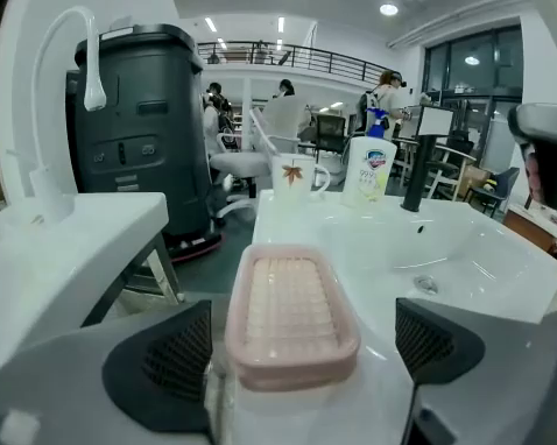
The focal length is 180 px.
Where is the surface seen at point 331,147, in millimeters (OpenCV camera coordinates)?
(868, -1270, 2705)

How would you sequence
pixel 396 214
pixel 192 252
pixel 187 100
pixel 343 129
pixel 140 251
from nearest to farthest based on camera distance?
pixel 140 251, pixel 396 214, pixel 187 100, pixel 192 252, pixel 343 129

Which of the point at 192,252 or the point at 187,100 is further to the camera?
the point at 192,252

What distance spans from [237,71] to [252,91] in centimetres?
75.2

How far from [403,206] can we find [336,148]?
8.902ft

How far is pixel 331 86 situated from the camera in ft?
14.56

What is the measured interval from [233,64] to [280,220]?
19.752ft

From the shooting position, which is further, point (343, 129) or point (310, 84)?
point (310, 84)

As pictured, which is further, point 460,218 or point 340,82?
point 340,82

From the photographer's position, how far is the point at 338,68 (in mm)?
4232

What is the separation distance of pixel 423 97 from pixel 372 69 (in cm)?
487.4

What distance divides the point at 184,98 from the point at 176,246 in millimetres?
656

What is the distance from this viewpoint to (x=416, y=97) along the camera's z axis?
12.547ft

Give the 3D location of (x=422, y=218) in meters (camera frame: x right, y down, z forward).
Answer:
(0.315, -0.008, 0.310)

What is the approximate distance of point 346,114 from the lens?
5.15 m

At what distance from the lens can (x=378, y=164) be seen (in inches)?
11.07

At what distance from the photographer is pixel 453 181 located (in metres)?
1.25

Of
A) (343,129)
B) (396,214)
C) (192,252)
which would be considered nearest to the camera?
(396,214)

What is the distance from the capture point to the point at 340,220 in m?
0.29

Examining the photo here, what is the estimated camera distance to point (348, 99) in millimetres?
4749

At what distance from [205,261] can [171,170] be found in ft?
1.49

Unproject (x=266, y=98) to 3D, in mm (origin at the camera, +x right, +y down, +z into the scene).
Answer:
(-473, -3867, 4822)

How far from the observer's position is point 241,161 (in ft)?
2.92
